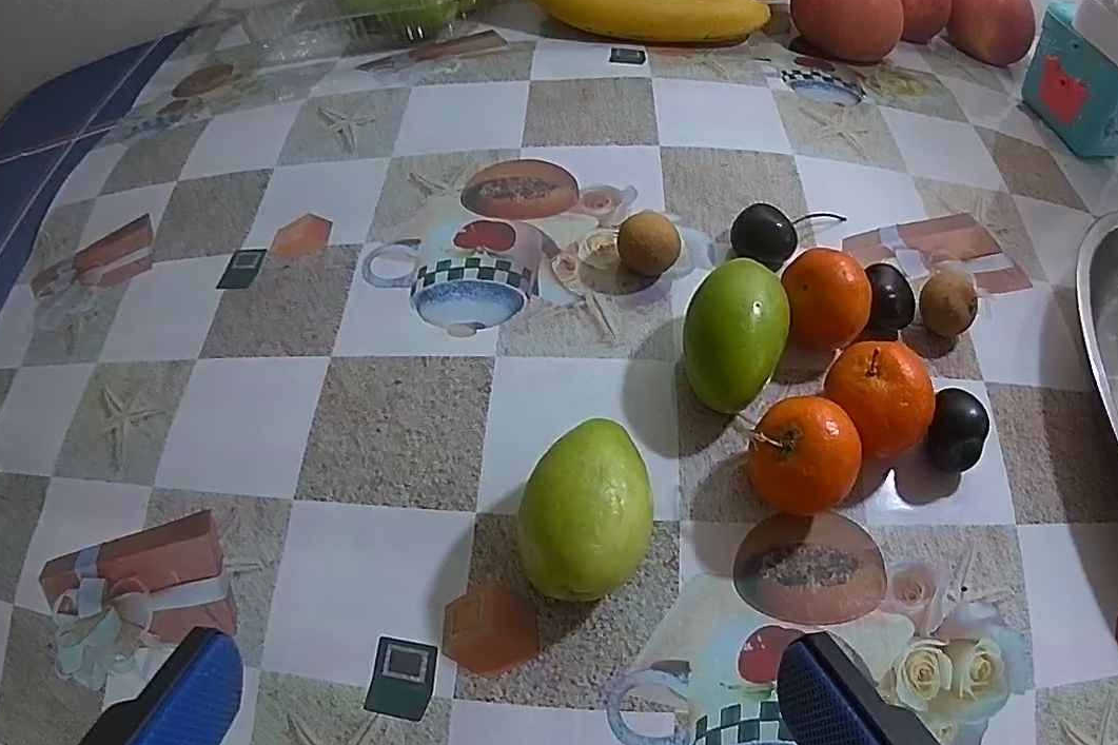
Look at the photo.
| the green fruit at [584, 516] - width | 0.038 meters |
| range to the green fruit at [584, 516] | 0.172 meters |
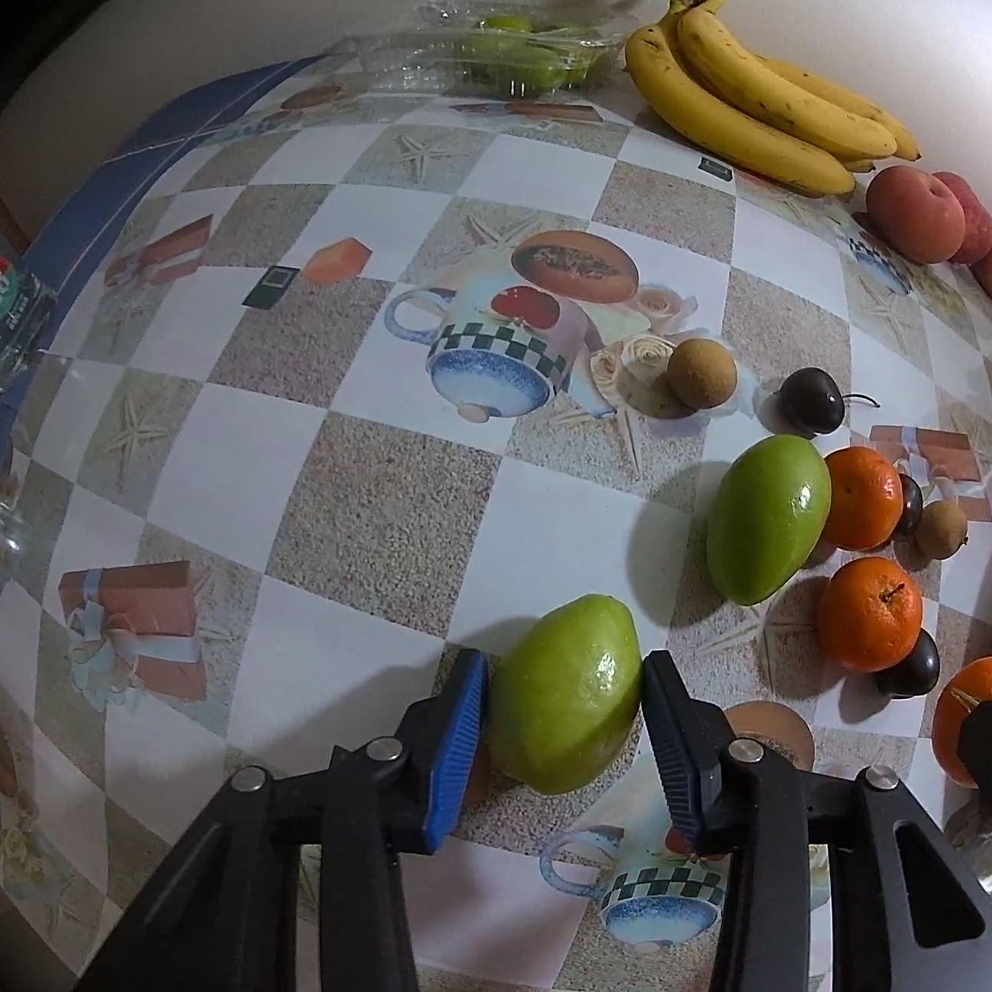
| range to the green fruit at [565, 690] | 0.104 meters |
